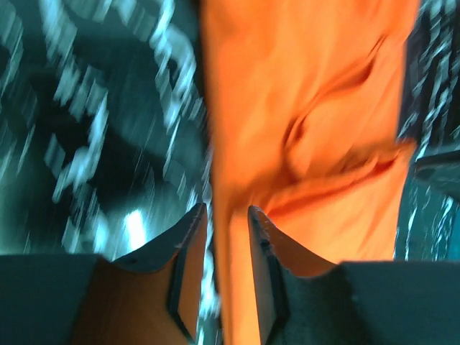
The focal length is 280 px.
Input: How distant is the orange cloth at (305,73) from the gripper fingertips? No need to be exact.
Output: 0.11 m.
